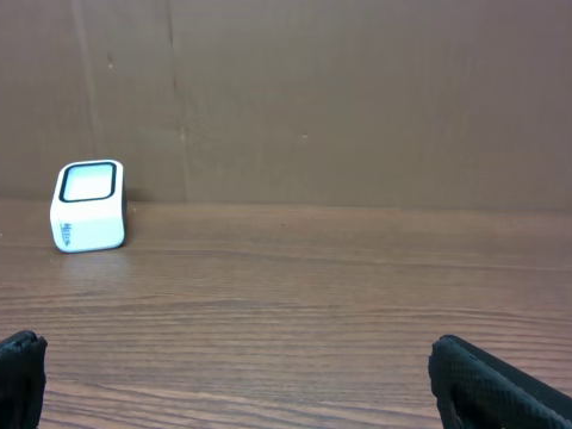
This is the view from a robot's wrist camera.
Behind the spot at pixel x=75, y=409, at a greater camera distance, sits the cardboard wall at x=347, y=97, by 0.284 meters.
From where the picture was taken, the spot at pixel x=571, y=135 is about 0.578 meters away.
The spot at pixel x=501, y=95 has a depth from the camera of 0.557 meters.
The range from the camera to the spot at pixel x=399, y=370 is 0.333 meters.
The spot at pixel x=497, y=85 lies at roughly 0.551 meters from the camera.
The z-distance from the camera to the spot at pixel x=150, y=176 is 0.631 meters.
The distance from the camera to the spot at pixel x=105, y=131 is 0.599 meters.
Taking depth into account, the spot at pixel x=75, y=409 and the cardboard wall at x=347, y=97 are 0.494 meters apart.
